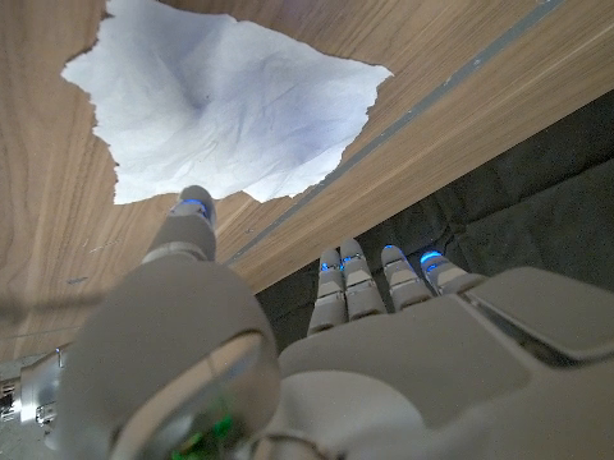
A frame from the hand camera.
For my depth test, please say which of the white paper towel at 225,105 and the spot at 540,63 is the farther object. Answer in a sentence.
Between the white paper towel at 225,105 and the spot at 540,63, the greater distance from the camera belongs to the spot at 540,63.
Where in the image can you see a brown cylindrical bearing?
No brown cylindrical bearing in view, so I can't say.
